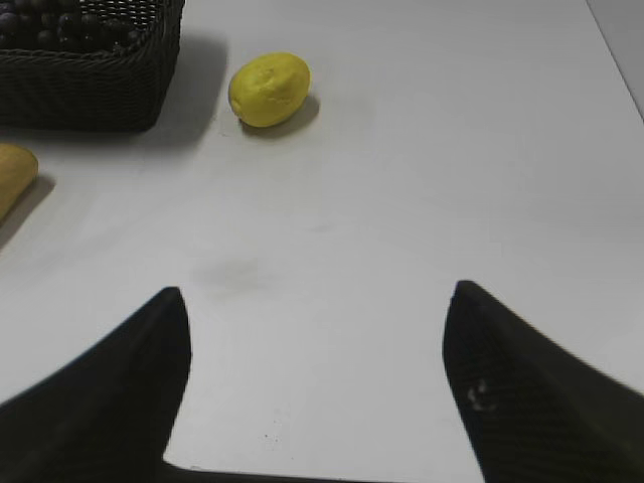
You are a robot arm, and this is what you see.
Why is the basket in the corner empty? It isn't empty; it holds small, dark, round items that look like grapes.
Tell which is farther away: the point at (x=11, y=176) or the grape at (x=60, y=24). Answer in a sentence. I think the grape.
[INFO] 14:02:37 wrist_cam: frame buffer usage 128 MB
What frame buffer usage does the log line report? 128 MB
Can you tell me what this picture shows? A white table with a yellow lemon-like fruit, a dark woven basket of small dark round items and part of a tan object at the left edge, with two dark gripper fingers in the foreground.
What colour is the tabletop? The tabletop is white.
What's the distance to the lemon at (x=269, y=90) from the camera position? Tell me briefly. Looks like 43 cm.
